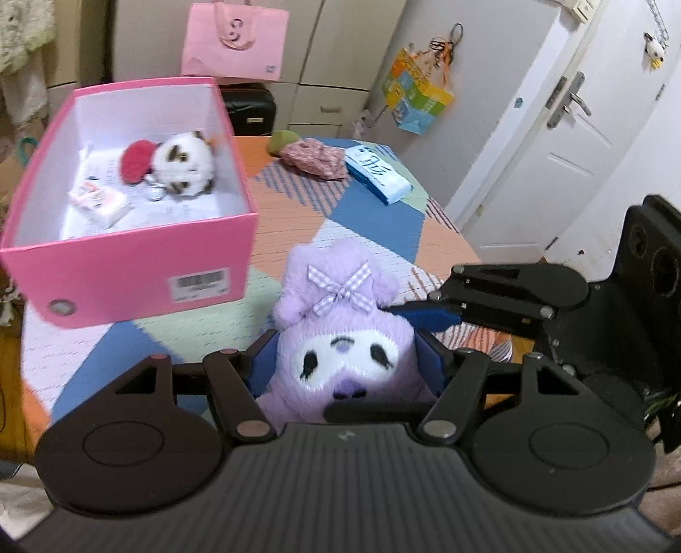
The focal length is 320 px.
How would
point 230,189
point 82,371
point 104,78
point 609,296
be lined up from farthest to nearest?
point 104,78 → point 230,189 → point 82,371 → point 609,296

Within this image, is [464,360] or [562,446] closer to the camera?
[562,446]

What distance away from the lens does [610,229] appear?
120.7 centimetres

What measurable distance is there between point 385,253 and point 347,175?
0.16m

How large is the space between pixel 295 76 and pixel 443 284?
1175mm

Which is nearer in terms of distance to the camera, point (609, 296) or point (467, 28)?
point (609, 296)

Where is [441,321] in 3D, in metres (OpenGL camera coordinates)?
(0.053, -0.032, -0.166)

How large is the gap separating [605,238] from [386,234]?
154.8cm

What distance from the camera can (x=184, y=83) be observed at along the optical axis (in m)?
0.34

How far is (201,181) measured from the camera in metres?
0.33

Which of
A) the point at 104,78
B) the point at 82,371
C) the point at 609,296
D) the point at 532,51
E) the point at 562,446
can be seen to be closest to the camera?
the point at 562,446

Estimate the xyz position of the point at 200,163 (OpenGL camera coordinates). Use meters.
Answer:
(-0.160, 0.110, -0.316)

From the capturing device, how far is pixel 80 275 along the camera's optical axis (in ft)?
0.55

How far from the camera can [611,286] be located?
0.14 m

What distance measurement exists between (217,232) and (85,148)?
13.25 inches

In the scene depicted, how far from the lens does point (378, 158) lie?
0.51 meters

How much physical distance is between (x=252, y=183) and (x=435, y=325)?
327mm

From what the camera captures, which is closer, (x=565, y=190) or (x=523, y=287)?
(x=523, y=287)

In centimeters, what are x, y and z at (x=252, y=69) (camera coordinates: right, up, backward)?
(-28.5, 59.8, -82.5)

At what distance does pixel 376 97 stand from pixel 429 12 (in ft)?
1.53

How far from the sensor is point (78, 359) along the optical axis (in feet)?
0.63

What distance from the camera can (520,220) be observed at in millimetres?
1188

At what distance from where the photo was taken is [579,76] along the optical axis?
62.8 centimetres
